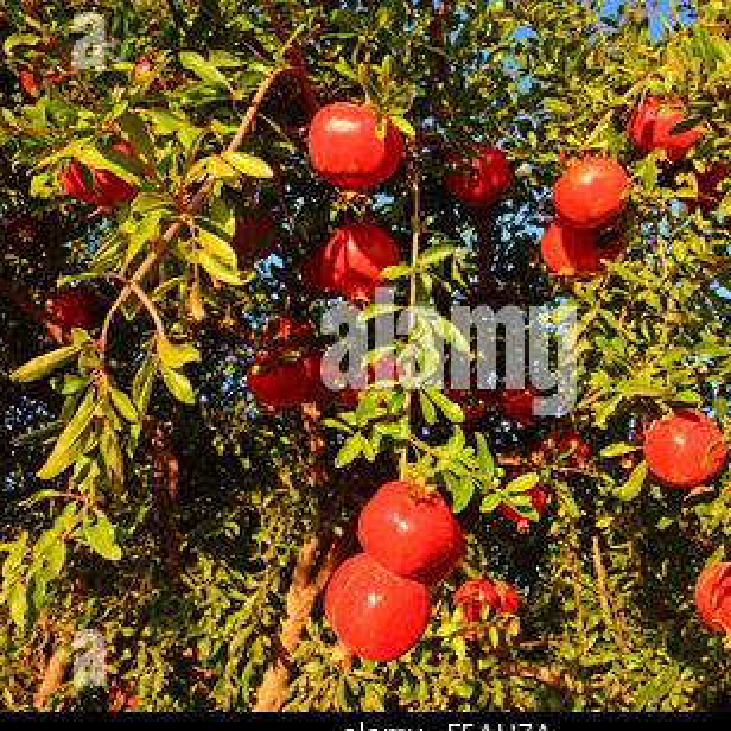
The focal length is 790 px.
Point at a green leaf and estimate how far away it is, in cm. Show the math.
Location: (70, 440)
Opposite edges: (48, 478), (96, 392)
Span in the image = √((96 - 48)² + (478 - 392)²) = 98 px
Physical span ≈ 6.2 cm
Depth = focal length × physical span / span in the image = 790 × 6.2 / 98 = 50.0 cm
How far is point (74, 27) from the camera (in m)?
0.759
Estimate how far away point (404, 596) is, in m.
0.639
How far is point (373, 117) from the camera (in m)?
0.656
